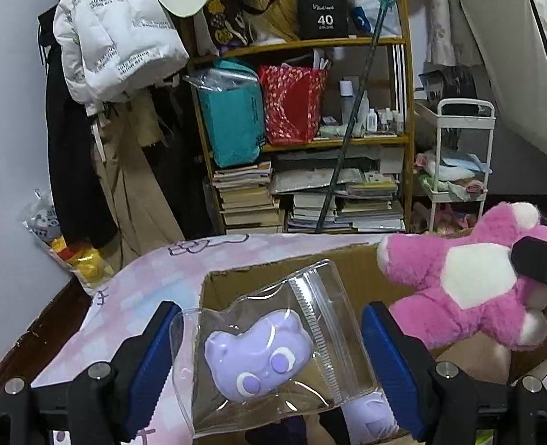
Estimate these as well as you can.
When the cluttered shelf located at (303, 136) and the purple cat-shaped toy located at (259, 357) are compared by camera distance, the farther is the cluttered shelf.
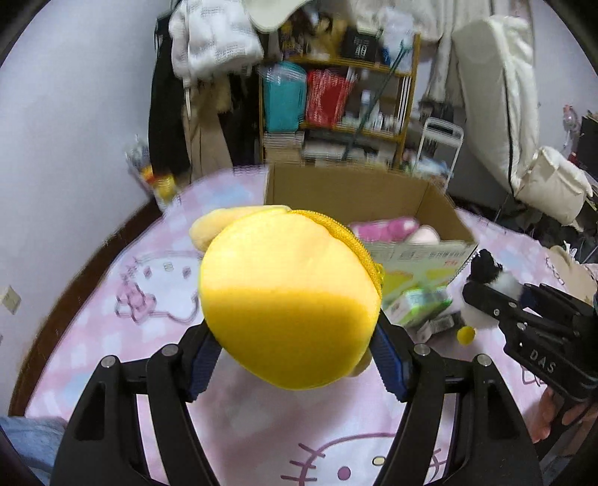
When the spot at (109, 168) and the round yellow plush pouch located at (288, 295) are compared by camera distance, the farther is the spot at (109, 168).
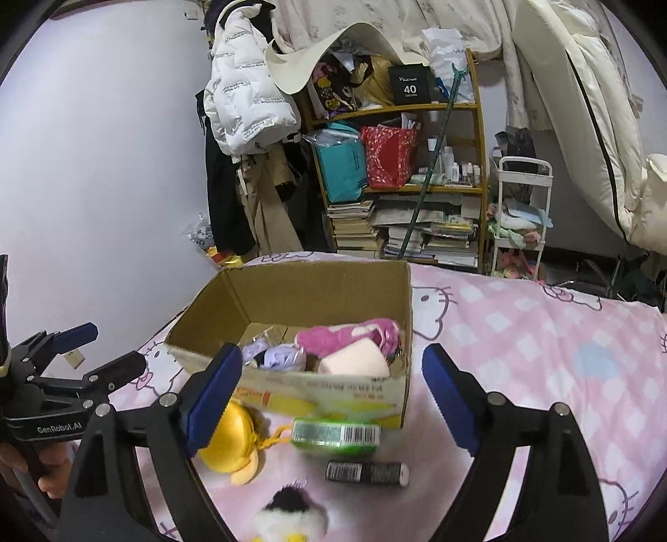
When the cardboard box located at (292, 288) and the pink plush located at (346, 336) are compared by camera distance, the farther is the cardboard box.
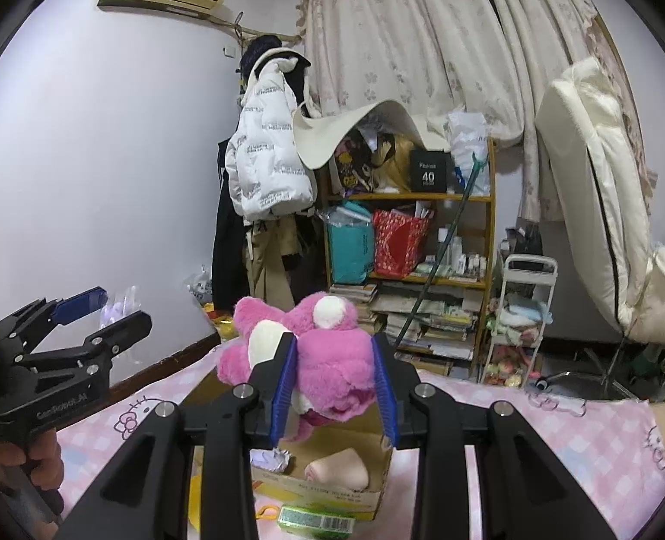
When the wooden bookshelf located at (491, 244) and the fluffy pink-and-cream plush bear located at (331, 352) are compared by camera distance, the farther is the wooden bookshelf.
